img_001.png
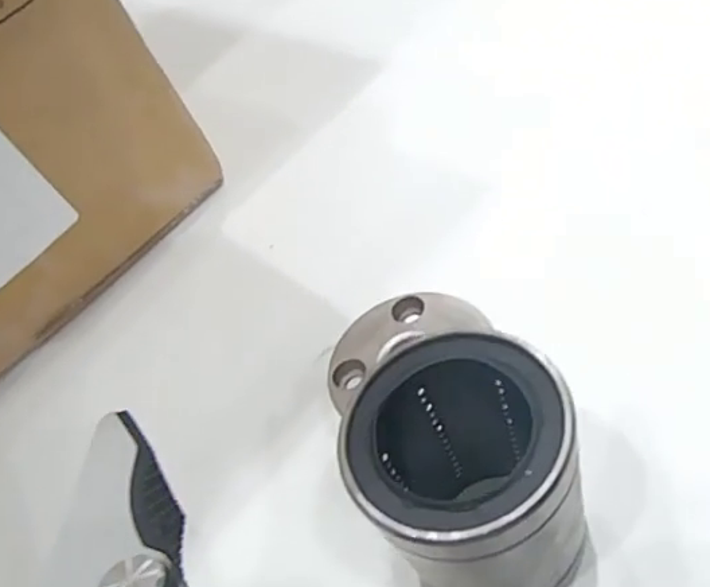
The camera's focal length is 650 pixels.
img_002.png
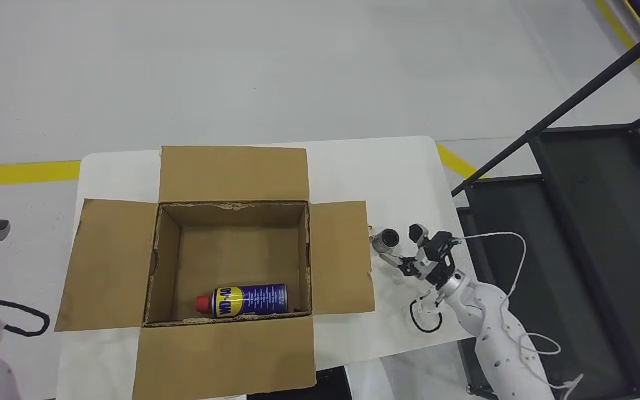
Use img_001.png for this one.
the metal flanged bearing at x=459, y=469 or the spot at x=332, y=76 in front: the metal flanged bearing at x=459, y=469
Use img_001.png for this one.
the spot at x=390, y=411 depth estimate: 0.155 m
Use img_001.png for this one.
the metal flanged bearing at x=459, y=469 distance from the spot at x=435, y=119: 0.206 m
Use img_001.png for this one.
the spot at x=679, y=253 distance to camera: 0.230 m
